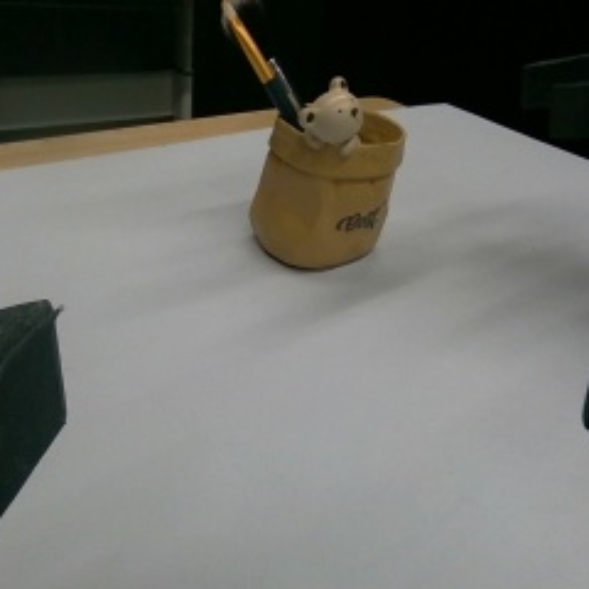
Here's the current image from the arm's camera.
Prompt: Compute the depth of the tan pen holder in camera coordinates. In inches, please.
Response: Around 11.5 inches

